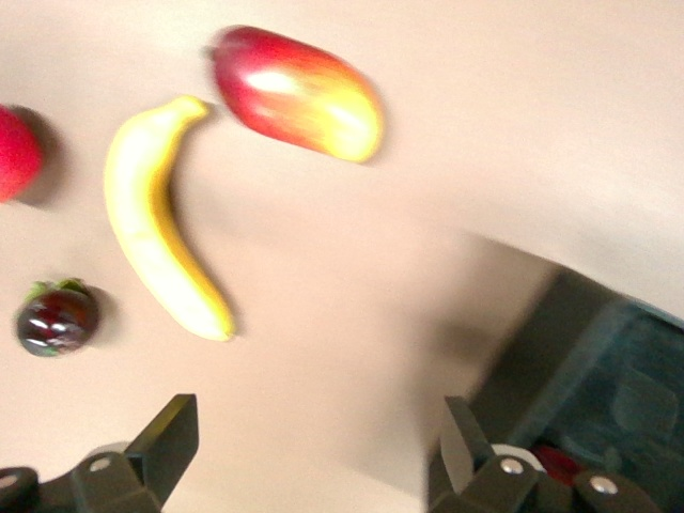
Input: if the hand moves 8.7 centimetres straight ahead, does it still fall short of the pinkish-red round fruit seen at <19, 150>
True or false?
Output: true
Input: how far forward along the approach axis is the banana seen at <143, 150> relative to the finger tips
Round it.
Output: The banana seen at <143, 150>: 15 centimetres.
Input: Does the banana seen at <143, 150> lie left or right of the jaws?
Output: Looks like left.
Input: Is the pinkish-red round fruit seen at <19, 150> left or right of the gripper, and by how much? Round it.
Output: Maybe 23 centimetres to the left.
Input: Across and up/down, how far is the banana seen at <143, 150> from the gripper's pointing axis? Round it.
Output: The gripper should go 14 centimetres to the left and 13 centimetres up.
